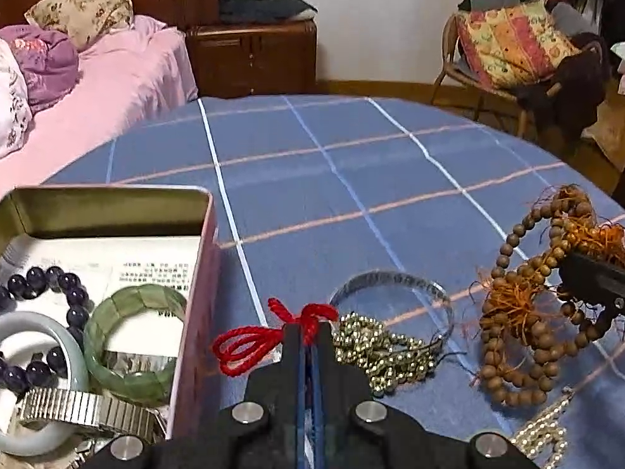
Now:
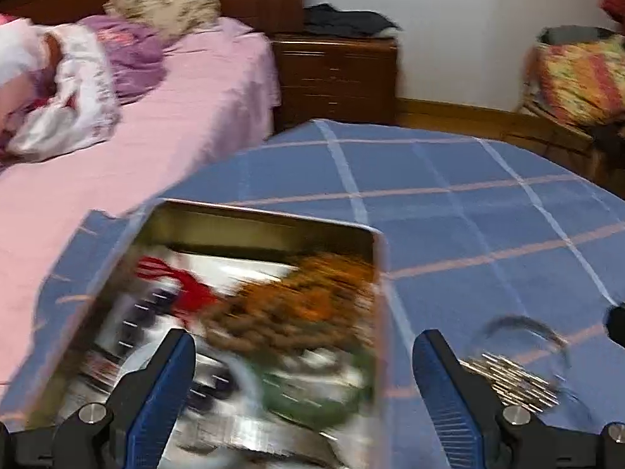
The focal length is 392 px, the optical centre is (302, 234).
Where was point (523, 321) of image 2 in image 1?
[392, 277]
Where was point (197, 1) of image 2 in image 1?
[112, 1]
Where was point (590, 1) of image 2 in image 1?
out of view
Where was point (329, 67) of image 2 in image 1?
[246, 54]
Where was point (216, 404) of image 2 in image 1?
[57, 381]
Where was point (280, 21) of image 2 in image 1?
[196, 14]
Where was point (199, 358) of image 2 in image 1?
[47, 337]
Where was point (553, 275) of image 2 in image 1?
[440, 225]
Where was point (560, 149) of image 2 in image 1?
[488, 114]
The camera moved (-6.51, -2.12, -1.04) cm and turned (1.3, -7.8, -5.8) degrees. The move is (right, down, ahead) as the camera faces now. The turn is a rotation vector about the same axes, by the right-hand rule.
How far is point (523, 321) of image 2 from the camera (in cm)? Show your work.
Same point in image 1: (392, 277)
Lens distortion: too large to triangulate
Estimated depth ≈ 23.3 cm
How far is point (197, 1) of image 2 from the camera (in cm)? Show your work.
Same point in image 1: (112, 1)
Lens distortion: too large to triangulate
Estimated depth ≈ 134.8 cm
